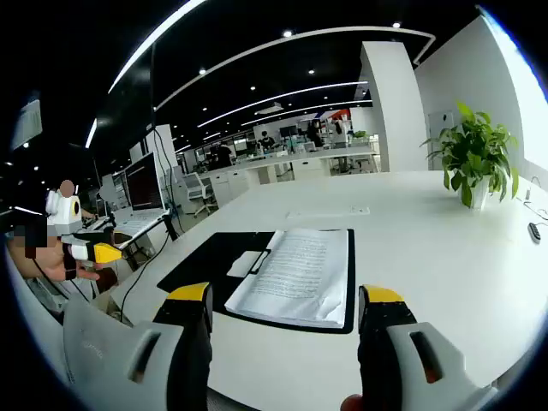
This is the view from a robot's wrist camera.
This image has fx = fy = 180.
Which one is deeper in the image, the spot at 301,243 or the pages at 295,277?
the spot at 301,243

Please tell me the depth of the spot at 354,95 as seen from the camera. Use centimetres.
Depth: 527.8 centimetres.

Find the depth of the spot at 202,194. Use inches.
Its depth is about 121.2 inches.

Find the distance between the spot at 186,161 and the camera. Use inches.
Roughly 199.7 inches from the viewpoint.

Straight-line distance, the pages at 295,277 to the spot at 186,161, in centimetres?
Just about 588.3 centimetres.

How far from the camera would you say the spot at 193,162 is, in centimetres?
I'd say 513.2 centimetres.

